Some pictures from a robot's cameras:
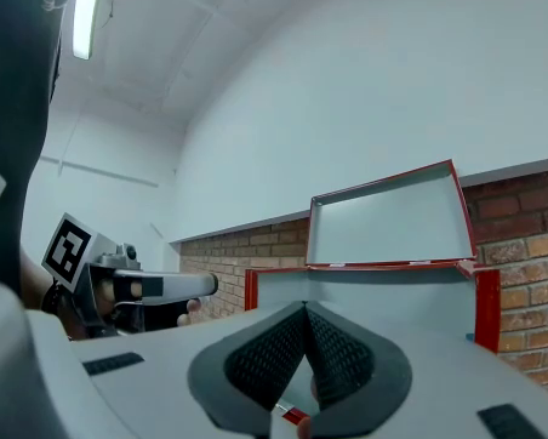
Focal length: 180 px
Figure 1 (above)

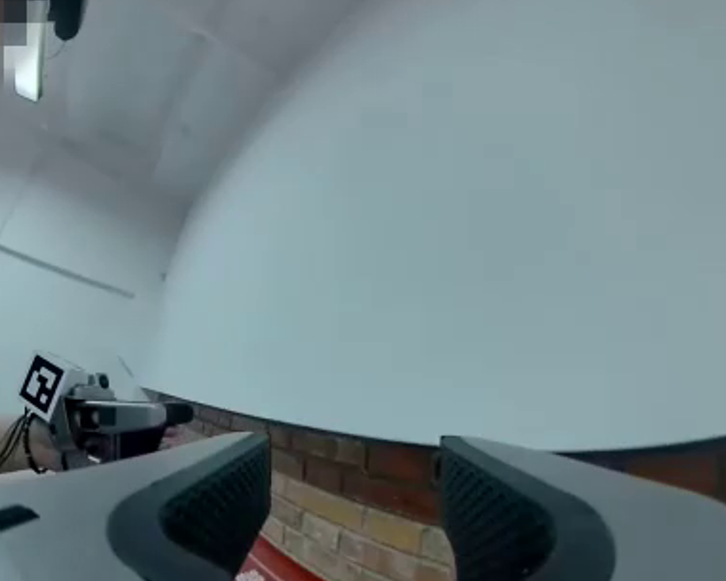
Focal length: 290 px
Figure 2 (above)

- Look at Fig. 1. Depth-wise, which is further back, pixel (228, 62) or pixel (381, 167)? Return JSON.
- {"answer": "pixel (228, 62)"}
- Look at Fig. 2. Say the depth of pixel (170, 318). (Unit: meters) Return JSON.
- {"answer_m": 1.405}
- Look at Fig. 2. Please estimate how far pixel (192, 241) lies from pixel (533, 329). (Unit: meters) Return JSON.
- {"answer_m": 1.879}
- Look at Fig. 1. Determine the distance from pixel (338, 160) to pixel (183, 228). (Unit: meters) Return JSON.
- {"answer_m": 1.577}
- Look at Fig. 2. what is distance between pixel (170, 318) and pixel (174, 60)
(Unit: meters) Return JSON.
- {"answer_m": 1.560}
